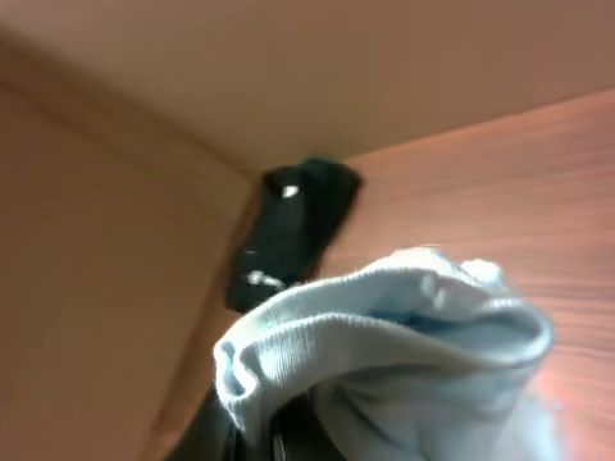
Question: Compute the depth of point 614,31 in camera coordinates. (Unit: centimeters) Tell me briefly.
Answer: Close to 39.9 centimetres.

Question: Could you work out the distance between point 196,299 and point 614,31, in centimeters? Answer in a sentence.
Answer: It comes to 79.0 centimetres.

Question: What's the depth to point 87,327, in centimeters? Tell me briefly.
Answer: Roughly 75.9 centimetres.

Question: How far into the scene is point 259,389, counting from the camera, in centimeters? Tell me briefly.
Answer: Around 7.4 centimetres.

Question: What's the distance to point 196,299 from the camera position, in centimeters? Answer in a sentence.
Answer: The camera is 89.8 centimetres from point 196,299.

